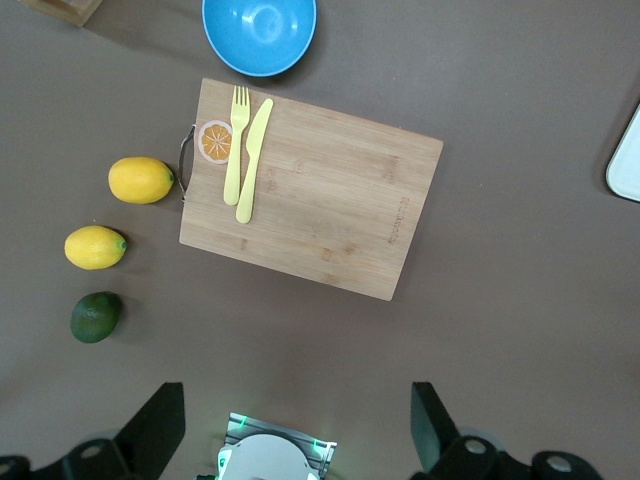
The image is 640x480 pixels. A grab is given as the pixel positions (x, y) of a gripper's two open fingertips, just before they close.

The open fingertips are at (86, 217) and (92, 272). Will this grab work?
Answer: Yes

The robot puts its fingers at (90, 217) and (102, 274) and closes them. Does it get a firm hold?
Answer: Yes

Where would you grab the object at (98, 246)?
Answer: [[83, 219], [113, 271]]

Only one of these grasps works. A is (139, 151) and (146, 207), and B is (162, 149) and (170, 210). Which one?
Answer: A

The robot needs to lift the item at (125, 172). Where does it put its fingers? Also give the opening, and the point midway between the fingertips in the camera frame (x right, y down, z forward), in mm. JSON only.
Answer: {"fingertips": [[133, 148], [153, 209]], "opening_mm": 86, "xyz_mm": [-249, -90, 536]}

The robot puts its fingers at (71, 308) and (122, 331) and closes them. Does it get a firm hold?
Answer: Yes

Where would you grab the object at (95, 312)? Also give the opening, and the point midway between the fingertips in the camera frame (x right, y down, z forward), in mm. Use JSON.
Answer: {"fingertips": [[78, 293], [116, 337]], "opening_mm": 90, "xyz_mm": [-354, 112, 603]}

